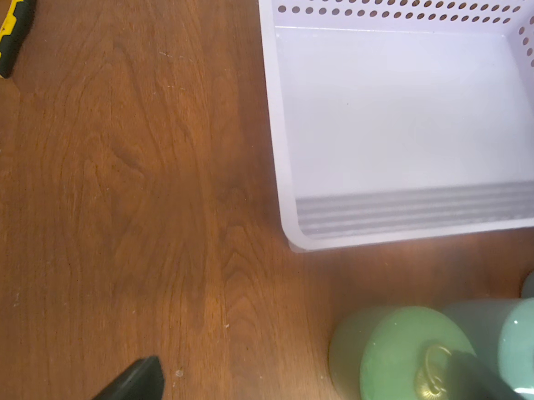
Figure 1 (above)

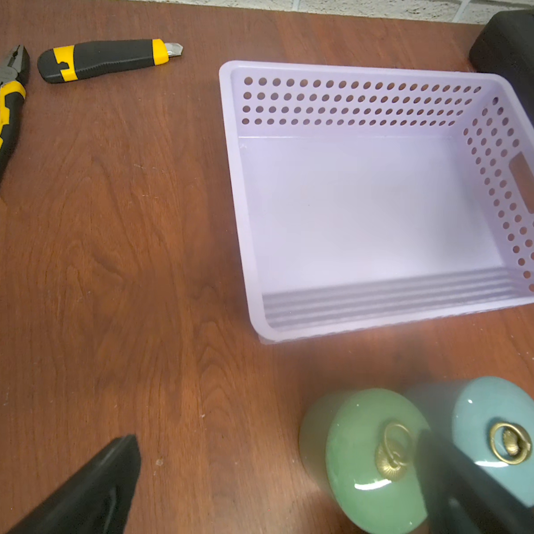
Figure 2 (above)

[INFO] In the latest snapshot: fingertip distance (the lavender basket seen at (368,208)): 30.9 cm
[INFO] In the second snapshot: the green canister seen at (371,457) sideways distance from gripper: 5.7 cm right
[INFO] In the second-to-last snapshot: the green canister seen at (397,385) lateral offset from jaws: 5.0 cm right
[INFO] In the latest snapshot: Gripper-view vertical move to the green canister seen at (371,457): down
